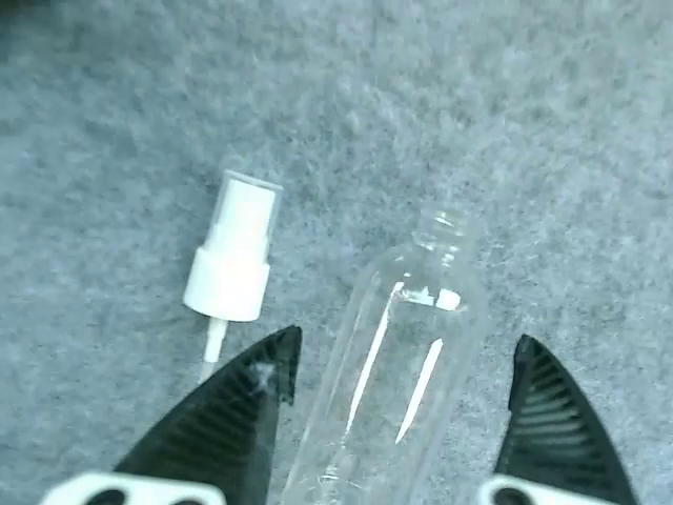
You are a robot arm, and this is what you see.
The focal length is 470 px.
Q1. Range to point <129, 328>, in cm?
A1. 14.9 cm.

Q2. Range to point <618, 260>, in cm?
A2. 17.5 cm.

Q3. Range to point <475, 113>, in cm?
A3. 15.4 cm.

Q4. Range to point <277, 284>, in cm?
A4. 15.4 cm.

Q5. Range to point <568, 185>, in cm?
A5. 16.5 cm.

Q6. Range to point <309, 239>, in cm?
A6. 15.3 cm.

